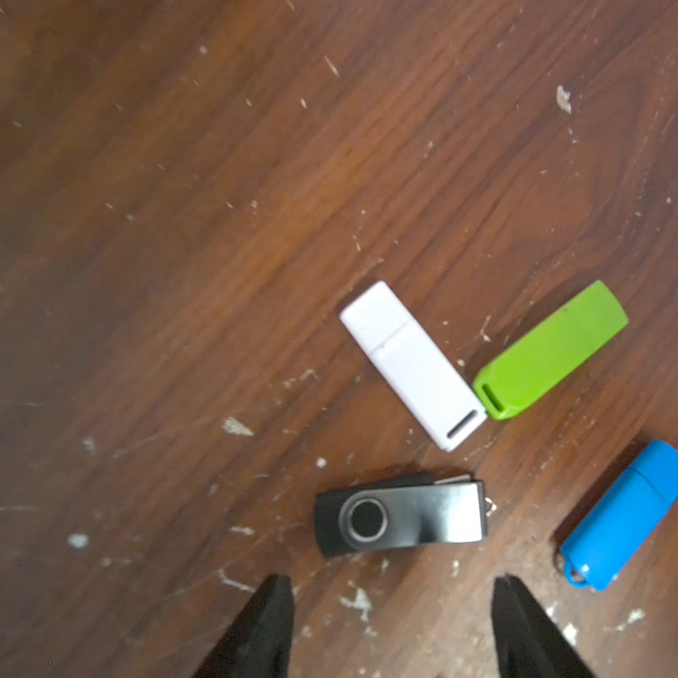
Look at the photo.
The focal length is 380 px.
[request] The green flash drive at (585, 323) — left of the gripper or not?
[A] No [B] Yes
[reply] A
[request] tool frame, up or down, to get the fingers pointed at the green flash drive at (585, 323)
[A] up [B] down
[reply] A
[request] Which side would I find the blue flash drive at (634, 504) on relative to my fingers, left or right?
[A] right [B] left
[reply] A
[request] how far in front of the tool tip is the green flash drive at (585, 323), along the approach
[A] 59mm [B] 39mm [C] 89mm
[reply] A
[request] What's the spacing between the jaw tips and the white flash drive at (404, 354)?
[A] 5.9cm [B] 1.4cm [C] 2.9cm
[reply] A
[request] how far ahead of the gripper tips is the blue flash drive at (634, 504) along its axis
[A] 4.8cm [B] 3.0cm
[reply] B
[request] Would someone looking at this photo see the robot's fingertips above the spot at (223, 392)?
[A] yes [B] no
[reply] B
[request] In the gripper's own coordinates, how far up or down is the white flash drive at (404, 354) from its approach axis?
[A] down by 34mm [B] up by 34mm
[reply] B
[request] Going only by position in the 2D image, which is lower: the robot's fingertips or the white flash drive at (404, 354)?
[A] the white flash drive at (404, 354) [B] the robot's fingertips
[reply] B
